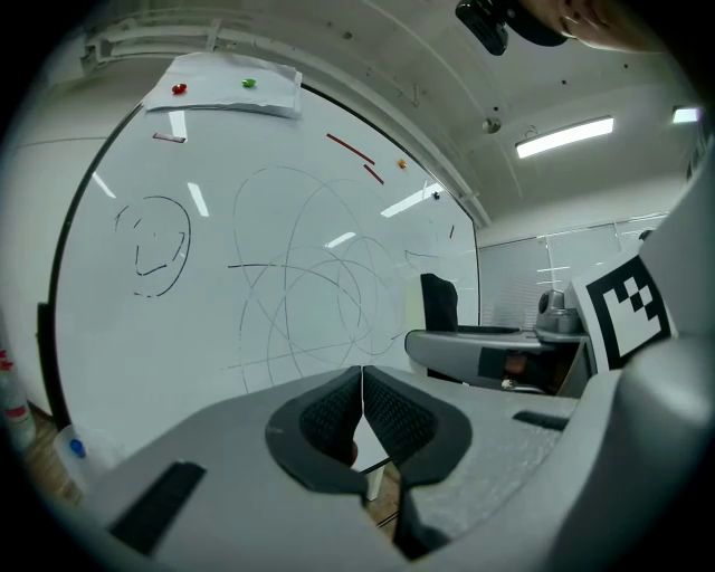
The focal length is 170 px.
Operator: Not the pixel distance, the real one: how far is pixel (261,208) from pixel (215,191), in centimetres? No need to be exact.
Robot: ~7 cm.
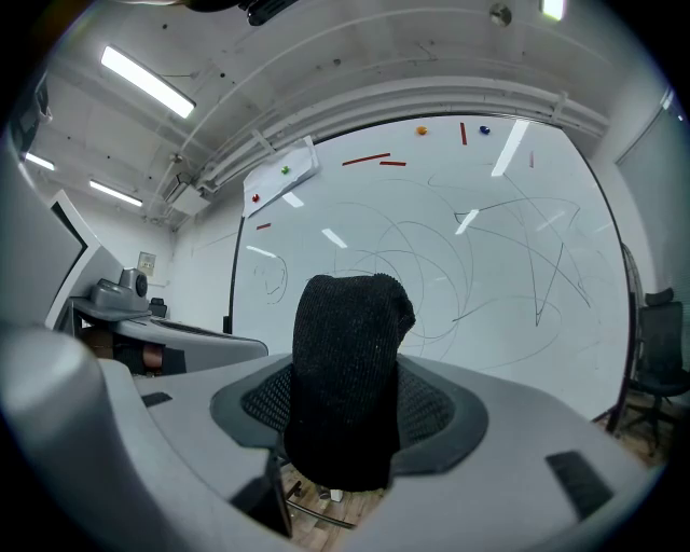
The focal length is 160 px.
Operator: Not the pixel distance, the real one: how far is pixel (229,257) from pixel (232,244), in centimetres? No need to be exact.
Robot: ~19 cm.
